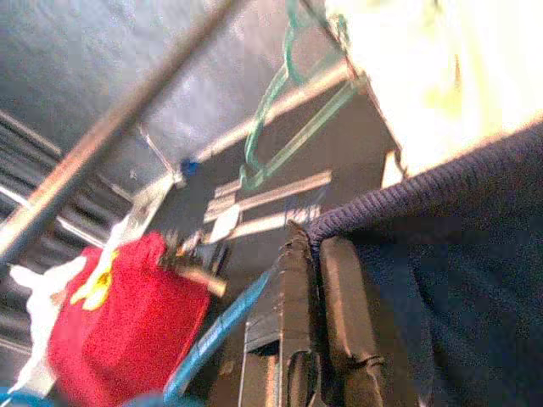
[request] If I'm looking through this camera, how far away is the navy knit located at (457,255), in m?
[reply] 0.102 m
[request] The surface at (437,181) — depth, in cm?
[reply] 7.2 cm
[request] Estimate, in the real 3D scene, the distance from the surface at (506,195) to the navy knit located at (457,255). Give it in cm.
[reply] 3.1 cm
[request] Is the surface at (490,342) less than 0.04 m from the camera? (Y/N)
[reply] N
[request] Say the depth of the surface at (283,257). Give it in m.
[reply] 0.079 m
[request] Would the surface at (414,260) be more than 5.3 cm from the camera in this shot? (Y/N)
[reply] Y
